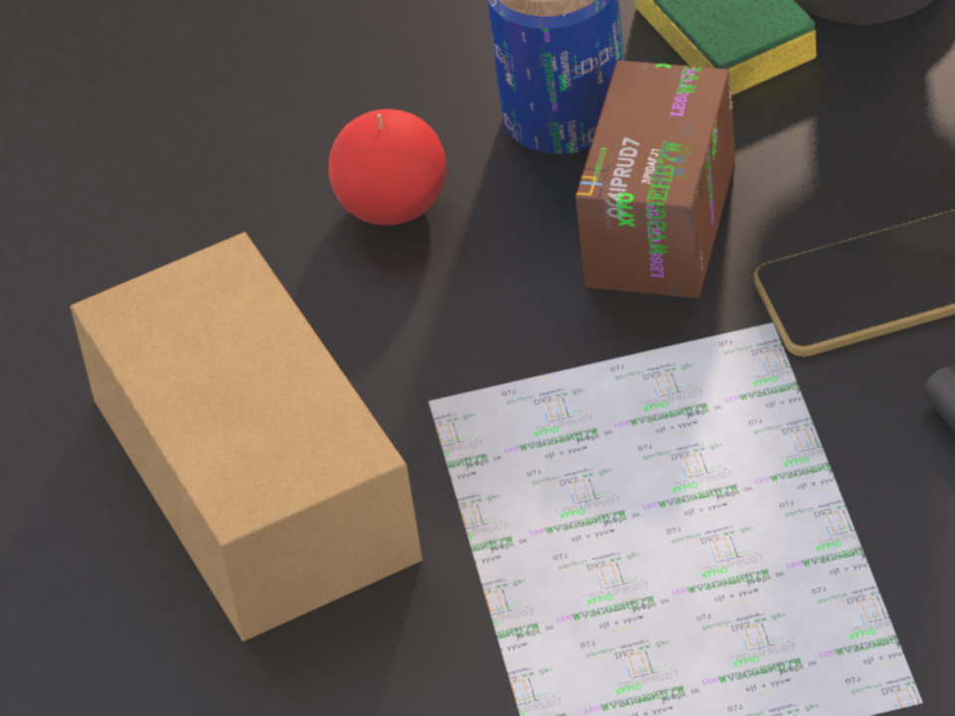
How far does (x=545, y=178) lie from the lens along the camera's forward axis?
226.0 centimetres

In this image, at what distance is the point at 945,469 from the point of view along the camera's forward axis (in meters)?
2.064

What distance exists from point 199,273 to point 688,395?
0.294m

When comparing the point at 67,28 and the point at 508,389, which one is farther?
the point at 67,28

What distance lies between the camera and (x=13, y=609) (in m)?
2.060

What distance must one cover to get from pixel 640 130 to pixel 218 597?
384 millimetres

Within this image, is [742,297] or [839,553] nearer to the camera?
[839,553]

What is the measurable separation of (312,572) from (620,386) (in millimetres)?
234

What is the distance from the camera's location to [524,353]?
7.081ft

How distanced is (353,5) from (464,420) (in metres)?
0.384

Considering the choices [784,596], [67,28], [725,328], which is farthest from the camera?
[67,28]

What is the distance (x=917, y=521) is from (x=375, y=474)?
308mm

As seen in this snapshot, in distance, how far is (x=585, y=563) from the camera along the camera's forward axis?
204.2 cm

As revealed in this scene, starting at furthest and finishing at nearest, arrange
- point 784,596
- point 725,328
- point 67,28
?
point 67,28 → point 725,328 → point 784,596

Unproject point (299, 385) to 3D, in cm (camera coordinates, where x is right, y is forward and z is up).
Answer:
(-10.0, 204.3, -1.5)

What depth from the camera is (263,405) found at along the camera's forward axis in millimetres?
2036

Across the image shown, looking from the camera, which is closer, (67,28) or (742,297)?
(742,297)

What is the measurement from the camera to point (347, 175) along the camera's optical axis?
7.237 ft

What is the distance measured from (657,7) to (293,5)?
246 millimetres

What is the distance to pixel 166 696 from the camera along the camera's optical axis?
2.005 meters

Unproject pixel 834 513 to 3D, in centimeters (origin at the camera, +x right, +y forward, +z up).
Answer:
(20.1, 204.9, -8.8)

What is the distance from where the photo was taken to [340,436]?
2.014m

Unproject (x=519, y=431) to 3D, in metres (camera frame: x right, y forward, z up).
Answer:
(0.025, 2.115, -0.043)
